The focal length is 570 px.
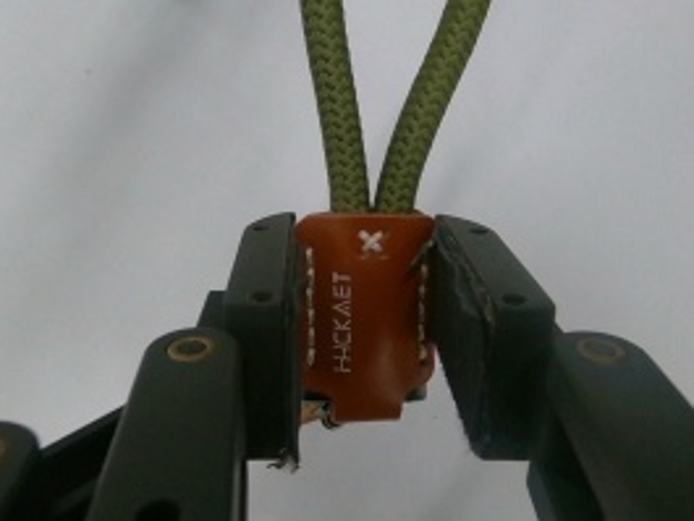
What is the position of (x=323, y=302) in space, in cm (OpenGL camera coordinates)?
(-0.4, -0.7, -9.3)

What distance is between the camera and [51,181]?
0.195m

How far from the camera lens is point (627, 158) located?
0.212m

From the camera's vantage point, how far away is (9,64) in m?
0.194

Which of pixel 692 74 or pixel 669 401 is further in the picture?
pixel 692 74

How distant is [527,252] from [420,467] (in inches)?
3.44

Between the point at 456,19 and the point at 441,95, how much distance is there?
0.012 m

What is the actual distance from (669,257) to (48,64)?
0.768ft

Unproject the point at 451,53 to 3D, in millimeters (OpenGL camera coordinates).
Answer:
(17, 34, -94)

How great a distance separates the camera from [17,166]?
7.66 inches

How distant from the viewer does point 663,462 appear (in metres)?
0.057

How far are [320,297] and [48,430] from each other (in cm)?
15.4

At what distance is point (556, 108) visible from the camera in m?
0.209

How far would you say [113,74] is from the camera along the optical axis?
0.647ft

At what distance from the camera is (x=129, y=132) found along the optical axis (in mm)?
198

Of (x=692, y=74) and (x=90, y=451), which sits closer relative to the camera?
(x=90, y=451)

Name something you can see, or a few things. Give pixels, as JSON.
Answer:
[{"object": "cord", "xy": [428, 100]}]

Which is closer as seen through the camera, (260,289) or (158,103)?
(260,289)
